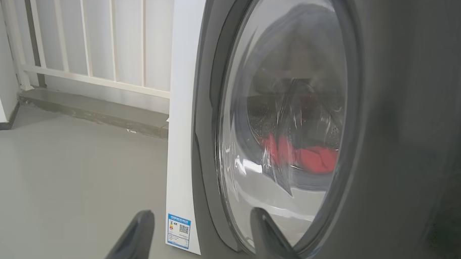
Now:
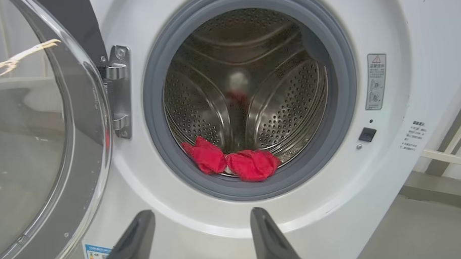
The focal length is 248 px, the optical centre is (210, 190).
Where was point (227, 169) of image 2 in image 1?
[296, 162]
